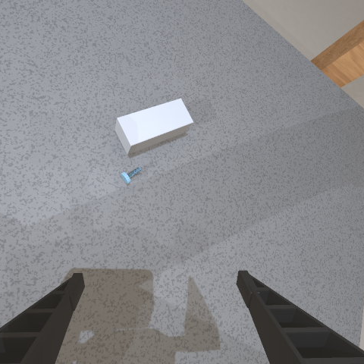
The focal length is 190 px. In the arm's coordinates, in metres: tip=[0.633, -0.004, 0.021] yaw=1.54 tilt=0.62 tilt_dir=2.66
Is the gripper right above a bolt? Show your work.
Bolt: pixel (130, 174)
Spot straight below the gripper: (134, 254)
Error right in the image ≈ -0.008 m
Error up in the image ≈ 0.092 m
Image right, in the arm's axes = (cos(yaw), sin(yaw)) = (cos(1.54), sin(1.54)) = (0.031, 1.000)
Image up, in the arm's axes = (-sin(yaw), cos(yaw)) = (-1.000, 0.031)
Move = error right * image right + error up * image up = -0.008 * (0.031, 1.000) + 0.092 * (-1.000, 0.031) = (-0.092, -0.005) m
New position = tip + move = (0.633, -0.004) + (-0.092, -0.005) = (0.541, -0.009) m
Distance to move = sqrt((-0.092)^2 + (-0.005)^2) = 0.092 m
Lined up (within 0.02 m)? 0.092 >= 0.02, so no
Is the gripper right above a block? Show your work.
Block: pixel (152, 125)
Spot straight below the gripper: (134, 254)
Error right in the image ≈ 0.015 m
Error up in the image ≈ 0.148 m
Image right, in the arm's axes = (cos(yaw), sin(yaw)) = (cos(1.54), sin(1.54)) = (0.031, 1.000)
Image up, in the arm's axes = (-sin(yaw), cos(yaw)) = (-1.000, 0.031)
Move = error right * image right + error up * image up = 0.015 * (0.031, 1.000) + 0.148 * (-1.000, 0.031) = (-0.148, 0.020) m
New position = tip + move = (0.633, -0.004) + (-0.148, 0.020) = (0.485, 0.016) m
Distance to move = sqrt((-0.148)^2 + 0.020^2) = 0.149 m
Lined up (within 0.02 m)? 0.149 >= 0.02, so no
